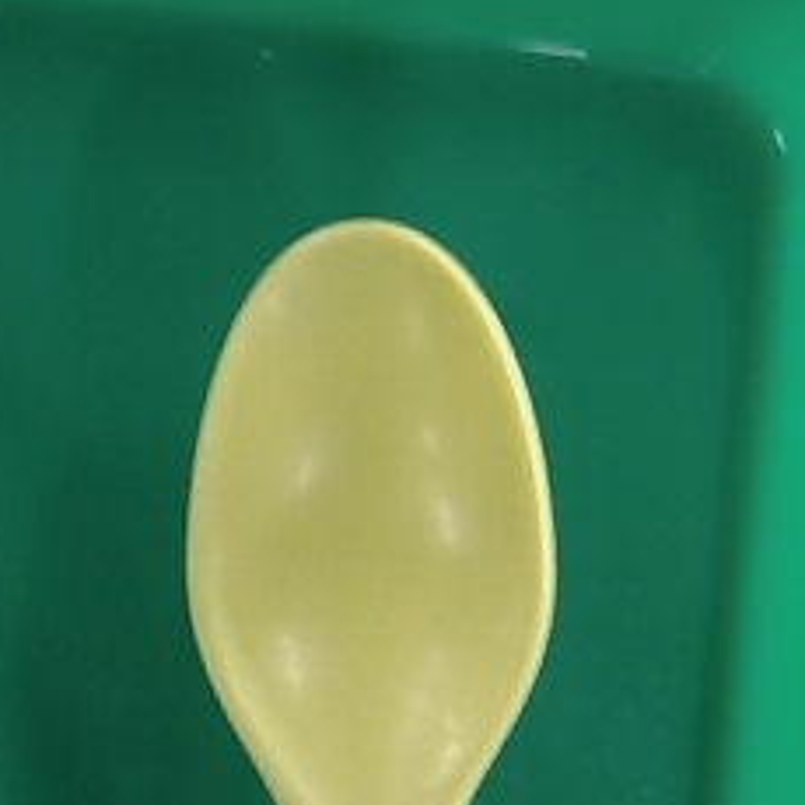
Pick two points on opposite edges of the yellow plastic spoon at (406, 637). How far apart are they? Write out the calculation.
Actual size ≈ 3.5 cm
Opposite edges: (194, 637), (551, 637)
Apparent size = 551 - 194 = 357 px
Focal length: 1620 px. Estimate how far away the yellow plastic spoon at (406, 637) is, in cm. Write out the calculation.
Distance from the camera = focal length · actual size / apparent size = 1620 · 3.5 / 357 = 15.9 cm
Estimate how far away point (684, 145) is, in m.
0.189
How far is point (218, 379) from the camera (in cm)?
16.7
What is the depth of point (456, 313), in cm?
16.7
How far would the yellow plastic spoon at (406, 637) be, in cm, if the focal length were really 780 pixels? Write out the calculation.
Distance from the camera = focal length · actual size / apparent size = 780 · 3.5 / 357 = 7.6 cm
